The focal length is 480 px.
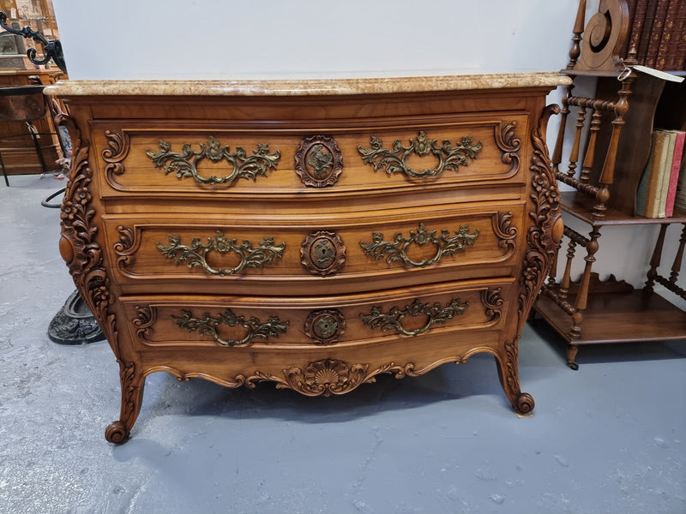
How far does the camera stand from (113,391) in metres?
1.74

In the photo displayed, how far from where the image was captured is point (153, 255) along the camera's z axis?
1.25 meters

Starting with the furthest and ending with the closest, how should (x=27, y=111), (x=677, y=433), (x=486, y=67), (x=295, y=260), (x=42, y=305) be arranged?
(x=27, y=111) > (x=42, y=305) > (x=486, y=67) > (x=677, y=433) > (x=295, y=260)

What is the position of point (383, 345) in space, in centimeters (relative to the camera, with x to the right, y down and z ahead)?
(12, 27, 143)

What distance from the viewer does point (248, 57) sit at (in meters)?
1.66

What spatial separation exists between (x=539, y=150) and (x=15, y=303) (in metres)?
2.45

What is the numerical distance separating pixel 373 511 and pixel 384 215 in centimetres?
79

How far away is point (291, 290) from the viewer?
1.30 m

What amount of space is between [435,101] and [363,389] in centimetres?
104

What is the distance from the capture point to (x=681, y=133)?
5.34ft

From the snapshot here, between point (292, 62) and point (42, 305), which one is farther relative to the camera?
point (42, 305)

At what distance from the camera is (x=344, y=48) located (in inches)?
66.4

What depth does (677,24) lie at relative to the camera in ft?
5.19

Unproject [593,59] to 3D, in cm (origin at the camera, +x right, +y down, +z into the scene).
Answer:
(88, -69, 167)

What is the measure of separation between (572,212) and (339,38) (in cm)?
105

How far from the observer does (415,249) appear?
1.30 meters

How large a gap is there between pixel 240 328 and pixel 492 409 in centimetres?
91

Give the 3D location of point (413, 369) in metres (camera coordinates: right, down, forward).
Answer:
(0.22, 0.35, 1.49)

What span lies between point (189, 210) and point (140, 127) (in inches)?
9.0

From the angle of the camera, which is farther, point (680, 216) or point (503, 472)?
point (680, 216)

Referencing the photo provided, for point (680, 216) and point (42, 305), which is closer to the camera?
point (680, 216)

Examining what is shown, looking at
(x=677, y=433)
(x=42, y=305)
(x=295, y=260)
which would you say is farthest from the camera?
(x=42, y=305)

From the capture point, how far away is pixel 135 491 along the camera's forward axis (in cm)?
134
